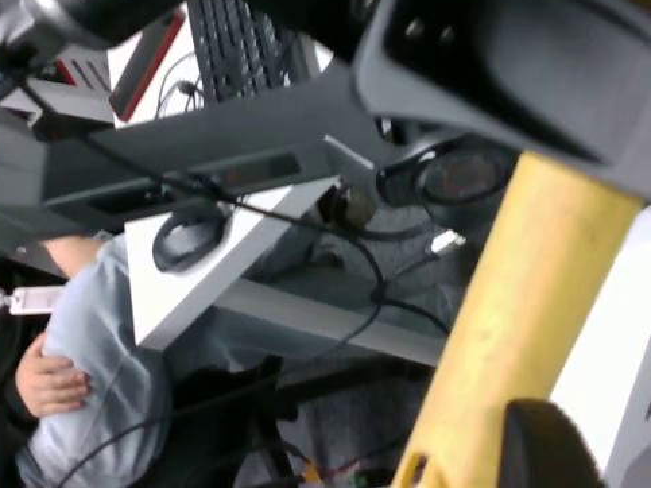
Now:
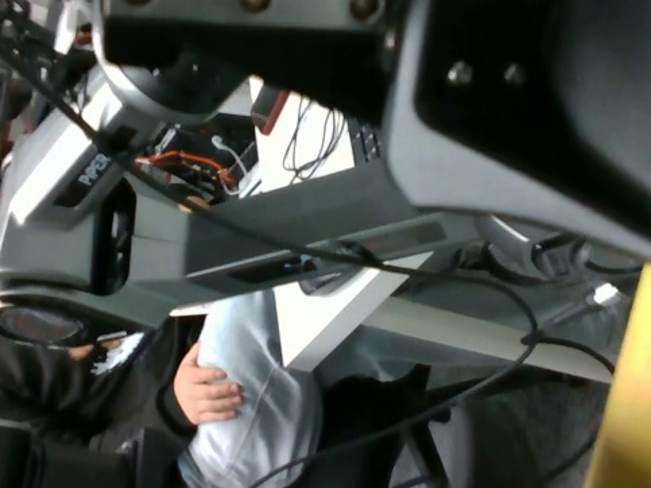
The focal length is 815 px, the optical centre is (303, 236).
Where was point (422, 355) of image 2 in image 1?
[274, 344]
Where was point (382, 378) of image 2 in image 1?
[233, 368]
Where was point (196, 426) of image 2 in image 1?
[37, 419]
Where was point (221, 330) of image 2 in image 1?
[70, 317]
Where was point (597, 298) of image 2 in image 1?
[434, 247]
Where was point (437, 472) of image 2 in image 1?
[283, 468]
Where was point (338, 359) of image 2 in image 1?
[190, 347]
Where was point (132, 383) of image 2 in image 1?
out of view
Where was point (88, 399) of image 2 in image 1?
out of view
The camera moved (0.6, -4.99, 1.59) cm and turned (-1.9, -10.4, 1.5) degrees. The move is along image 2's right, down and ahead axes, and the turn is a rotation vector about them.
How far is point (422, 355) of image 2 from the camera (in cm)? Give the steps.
Same point in image 1: (274, 344)
Lens distortion: small
With the camera's turn undone = (274, 344) rotated by (1.9, 10.4, -1.5) degrees = (425, 316)
Parallax in y = 316 - 355 = -39 px
Pixels from centre = 316 - 236 = 80 px
Depth = (focal length * move down - pixels from centre * move ahead) / parallax = (815 * (-4.99) - 80 * 1.59) / (-39) = (-4066.85 - 127.2) / (-39) = -4194.05 / (-39) = 107.5 cm
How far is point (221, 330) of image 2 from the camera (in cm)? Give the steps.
Same point in image 1: (70, 317)
Lens distortion: small
With the camera's turn undone = (70, 317) rotated by (1.9, 10.4, -1.5) degrees = (226, 291)
Parallax in y = 291 - 330 = -39 px
Pixels from centre = 291 - 236 = 55 px
Depth = (focal length * move down - pixels from centre * move ahead) / parallax = (815 * (-4.99) - 55 * 1.59) / (-39) = (-4066.85 - 87.45) / (-39) = -4154.3 / (-39) = 106.5 cm
